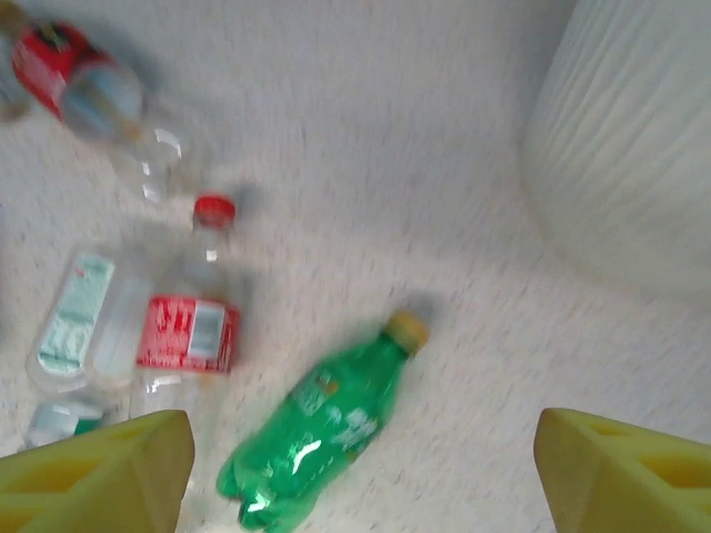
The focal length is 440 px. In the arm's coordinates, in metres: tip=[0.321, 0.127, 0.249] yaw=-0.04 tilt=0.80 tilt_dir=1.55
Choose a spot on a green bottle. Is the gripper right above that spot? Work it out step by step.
Green bottle: at (321, 432)
Where the gripper would land: (369, 426)
Error right in the picture ≈ -0.029 m
Error up in the picture ≈ -0.003 m
Picture right, in the arm's axes = (cos(yaw), sin(yaw)) = (cos(-0.04), sin(-0.04)) = (0.999, -0.040)
Picture up, in the arm's axes = (-sin(yaw), cos(yaw)) = (0.040, 0.999)
Move = error right × picture right + error up × picture up = -0.029 × (0.999, -0.040) + (-0.003) × (0.040, 0.999) = (-0.029, -0.002) m
New position = tip + move = (0.321, 0.127) + (-0.029, -0.002) = (0.292, 0.125) m
Length of the move = √((-0.029)² + (-0.002)²) = 0.029 m
Lined up (within 0.02 m)? 0.029 ≥ 0.02, so no
